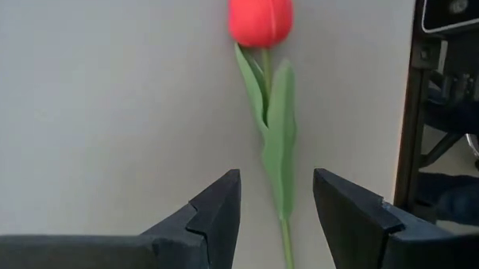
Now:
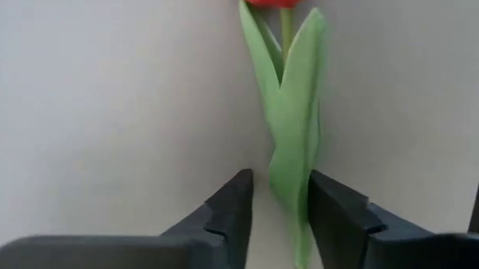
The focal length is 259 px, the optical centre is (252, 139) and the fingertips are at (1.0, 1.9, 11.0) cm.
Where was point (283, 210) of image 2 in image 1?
[267, 179]
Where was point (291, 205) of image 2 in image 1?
[276, 180]
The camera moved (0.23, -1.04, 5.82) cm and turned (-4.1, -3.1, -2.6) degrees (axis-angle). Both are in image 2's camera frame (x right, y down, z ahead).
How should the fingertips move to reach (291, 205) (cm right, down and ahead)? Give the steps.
In image 1: (276, 180)
Lens distortion: small
Without the rotation = (276, 180) rotated by (4.1, 3.1, 2.6) degrees = (288, 163)
Shift in y = 163 - 205 = -42 px
Pixels from centre = 163 - 139 = 24 px
Depth = (focal length * move down - pixels from centre * move ahead) / shift = (259 * (-1.04) - 24 * 5.82) / (-42) = (-269.36 - 139.68) / (-42) = -409.04 / (-42) = 9.7 cm
Right of the camera = (x - centre x) * depth / focal length = (291 - 252) * 9.7 / 259 = 1.5 cm
Down from the camera = (y - centre y) * depth / focal length = (205 - 139) * 9.7 / 259 = 2.5 cm
Offset = (right, down, depth) - fingertips = (1.5, 2.5, 9.7) - (1.0, 1.9, 11.0) = (0.5, 0.6, -1.3) cm
Would closing now pinch that exact spot? yes
